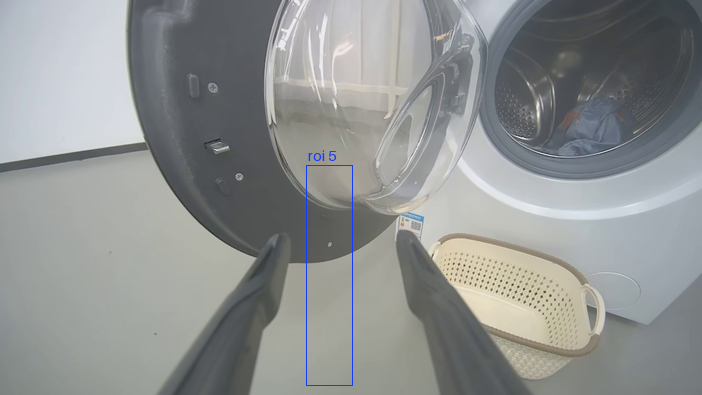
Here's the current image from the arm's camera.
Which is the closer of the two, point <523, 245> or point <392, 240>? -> point <523, 245>
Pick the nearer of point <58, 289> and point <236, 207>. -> point <236, 207>
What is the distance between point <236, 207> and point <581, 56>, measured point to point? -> roughly 0.788m
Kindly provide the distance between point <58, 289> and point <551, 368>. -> roughly 1.109m
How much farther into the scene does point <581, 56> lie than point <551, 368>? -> roughly 0.194m
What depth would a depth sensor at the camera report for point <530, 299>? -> roughly 0.560m
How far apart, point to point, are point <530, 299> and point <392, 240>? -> roughly 0.353m
